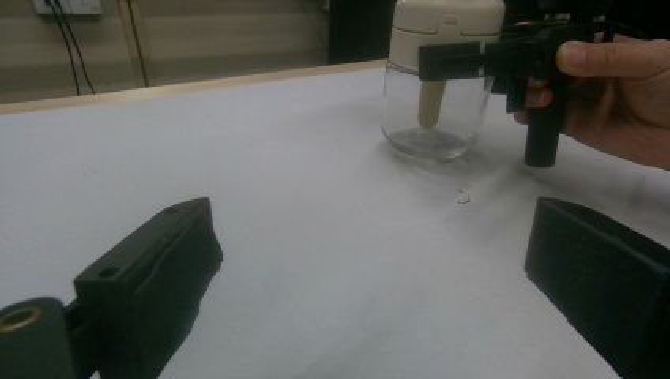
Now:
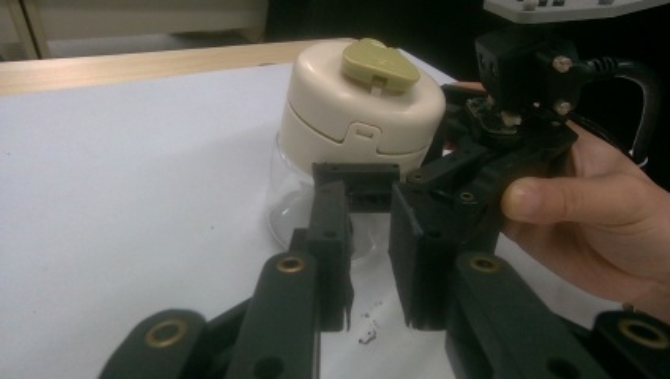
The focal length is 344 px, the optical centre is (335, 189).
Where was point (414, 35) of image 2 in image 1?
hidden
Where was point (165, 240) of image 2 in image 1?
[312, 154]
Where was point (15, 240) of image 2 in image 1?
[226, 151]
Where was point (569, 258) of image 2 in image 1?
[617, 132]
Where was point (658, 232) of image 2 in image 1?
out of view
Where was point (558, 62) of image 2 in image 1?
out of view
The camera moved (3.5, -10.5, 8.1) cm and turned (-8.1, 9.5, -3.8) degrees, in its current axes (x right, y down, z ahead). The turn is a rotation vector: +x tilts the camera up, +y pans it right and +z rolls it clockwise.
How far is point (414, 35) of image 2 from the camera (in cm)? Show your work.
Match in image 1: hidden, so can't triangulate
Depth ≈ 80.5 cm
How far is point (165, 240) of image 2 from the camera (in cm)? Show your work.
Match in image 1: (312, 154)
Lens distortion: small
With the camera's turn undone = (312, 154) rotated by (8.1, -9.5, 3.8) degrees = (256, 99)
Disparity in y = 99 - 240 = -141 px
Pixels from centre = 99 - 189 = -90 px
Depth = (focal length · move down - pixels from centre · move ahead) / disparity = (344 · (-10.5) - (-90) · 8.1) / (-141) = (-3612 - (-729)) / (-141) = -2883 / (-141) = 20.4 cm
